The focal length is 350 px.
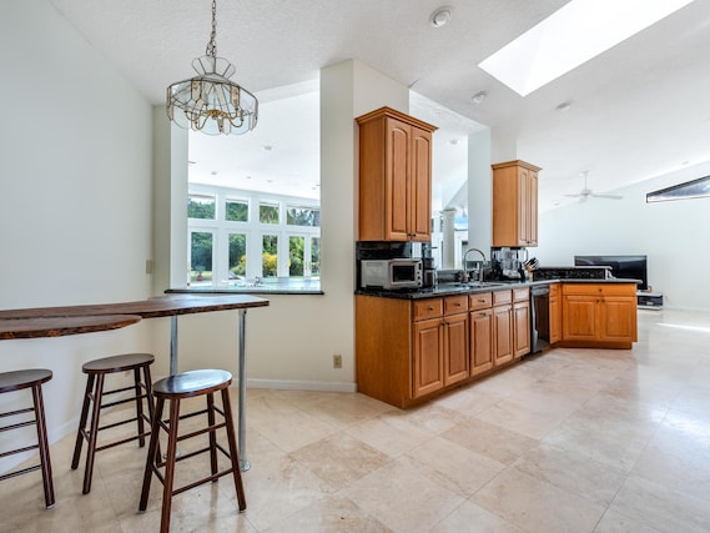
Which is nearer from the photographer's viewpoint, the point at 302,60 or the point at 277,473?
the point at 277,473

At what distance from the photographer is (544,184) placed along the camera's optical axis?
7.57 m

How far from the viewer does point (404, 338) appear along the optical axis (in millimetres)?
2651

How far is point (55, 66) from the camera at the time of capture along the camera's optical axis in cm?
210

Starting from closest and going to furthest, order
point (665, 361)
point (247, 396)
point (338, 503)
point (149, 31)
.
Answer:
1. point (338, 503)
2. point (149, 31)
3. point (247, 396)
4. point (665, 361)

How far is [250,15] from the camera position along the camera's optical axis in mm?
2312

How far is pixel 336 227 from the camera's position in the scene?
3.05 m

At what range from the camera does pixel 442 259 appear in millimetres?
7610

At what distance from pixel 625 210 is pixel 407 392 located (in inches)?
351

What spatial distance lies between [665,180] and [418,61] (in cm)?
820

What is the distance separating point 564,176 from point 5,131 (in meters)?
8.27

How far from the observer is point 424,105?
162 inches

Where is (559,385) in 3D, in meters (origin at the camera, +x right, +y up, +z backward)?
(1.87, -1.09, -3.29)

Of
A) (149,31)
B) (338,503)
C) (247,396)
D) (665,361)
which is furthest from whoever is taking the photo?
(665,361)

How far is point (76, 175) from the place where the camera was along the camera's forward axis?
89.8 inches

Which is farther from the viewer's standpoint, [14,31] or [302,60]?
[302,60]

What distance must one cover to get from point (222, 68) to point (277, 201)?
5.79 meters

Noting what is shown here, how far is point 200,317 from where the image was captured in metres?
3.11

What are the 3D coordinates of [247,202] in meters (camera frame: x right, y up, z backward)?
(-2.51, 1.48, -8.05)

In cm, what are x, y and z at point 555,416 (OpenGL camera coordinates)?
(146, -110, -263)

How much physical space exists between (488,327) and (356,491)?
2138 millimetres

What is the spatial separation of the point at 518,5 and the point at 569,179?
5885 mm

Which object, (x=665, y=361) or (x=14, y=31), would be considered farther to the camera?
(x=665, y=361)
